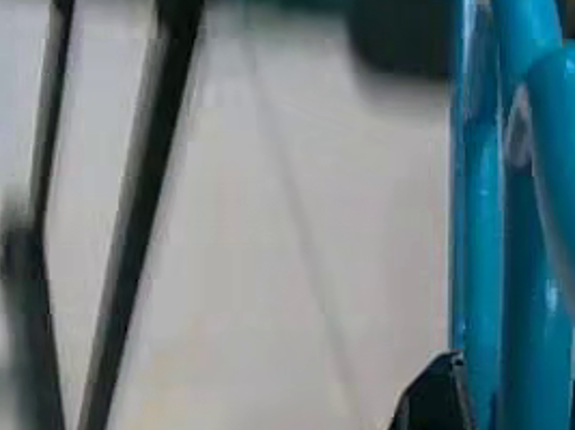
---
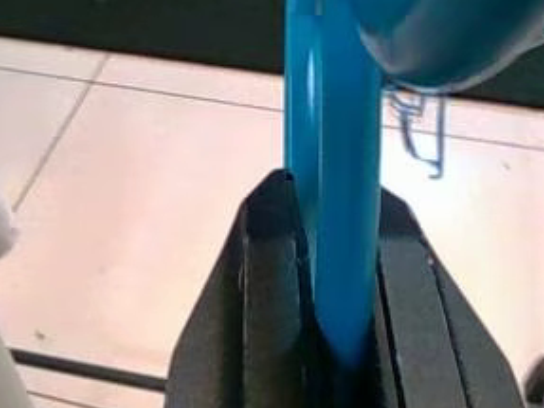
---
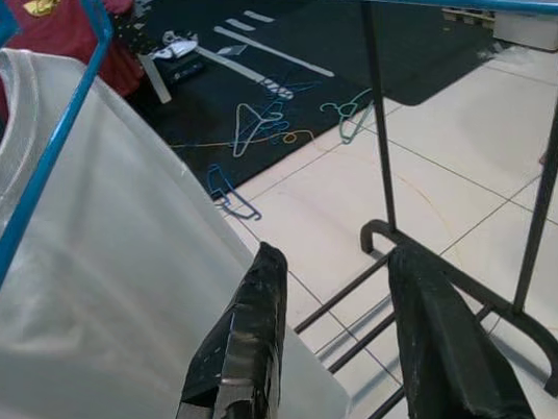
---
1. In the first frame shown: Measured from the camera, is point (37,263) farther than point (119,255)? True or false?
True
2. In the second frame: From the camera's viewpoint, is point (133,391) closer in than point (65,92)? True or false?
True
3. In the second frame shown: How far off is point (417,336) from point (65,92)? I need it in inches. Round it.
45
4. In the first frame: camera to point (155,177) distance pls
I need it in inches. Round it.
17
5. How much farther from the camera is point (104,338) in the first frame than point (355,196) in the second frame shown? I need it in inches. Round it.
17
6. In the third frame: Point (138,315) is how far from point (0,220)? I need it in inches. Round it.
4
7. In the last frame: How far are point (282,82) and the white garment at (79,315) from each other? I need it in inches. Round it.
57
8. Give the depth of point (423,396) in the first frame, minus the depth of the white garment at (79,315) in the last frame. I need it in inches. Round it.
-6
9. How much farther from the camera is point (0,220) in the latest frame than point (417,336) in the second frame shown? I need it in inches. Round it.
5
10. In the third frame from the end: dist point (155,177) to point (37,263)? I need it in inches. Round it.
19
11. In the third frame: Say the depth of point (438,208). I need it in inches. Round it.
41
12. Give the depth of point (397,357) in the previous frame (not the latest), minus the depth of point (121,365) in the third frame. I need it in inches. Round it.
-7
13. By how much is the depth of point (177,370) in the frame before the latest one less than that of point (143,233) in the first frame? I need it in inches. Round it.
14
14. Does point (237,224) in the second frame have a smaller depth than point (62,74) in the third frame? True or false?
True
